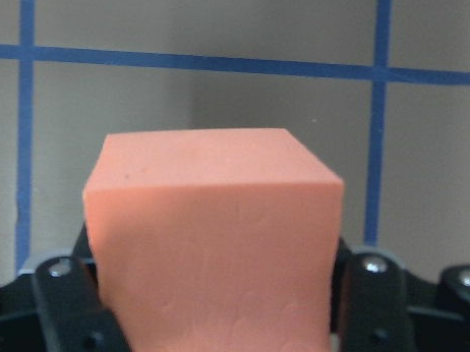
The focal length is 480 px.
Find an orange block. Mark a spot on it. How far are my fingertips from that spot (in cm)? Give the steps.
Where the fingertips would meet: pixel (203, 221), depth ≈ 15.9 cm
Orange block: pixel (214, 224), depth ≈ 11.8 cm
Forward = object depth − fingertip depth = 11.8 − 15.9 = -4.1 cm
Right of the fingertips ≈ 0.0 cm
Down from the fingertips ≈ -0.9 cm
Total distance = √(forward² + right² + down²) = √((-4.1)² + 0.0² + (-0.9)²) = 4.2 cm
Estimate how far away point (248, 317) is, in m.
0.122
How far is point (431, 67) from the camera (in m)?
0.323
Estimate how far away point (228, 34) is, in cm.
32.3
